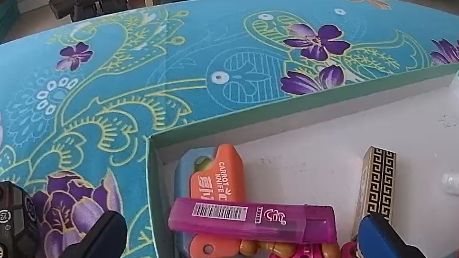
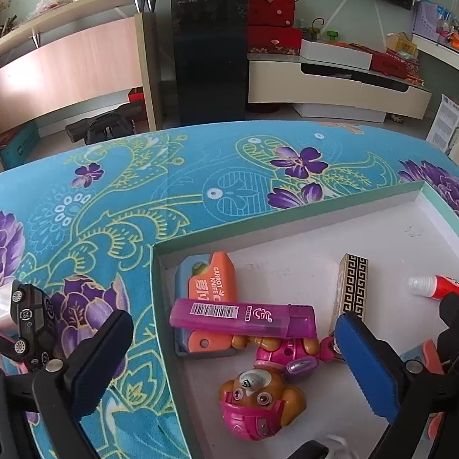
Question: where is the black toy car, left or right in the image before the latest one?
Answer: left

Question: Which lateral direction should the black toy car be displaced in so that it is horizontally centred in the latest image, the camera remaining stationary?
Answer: right

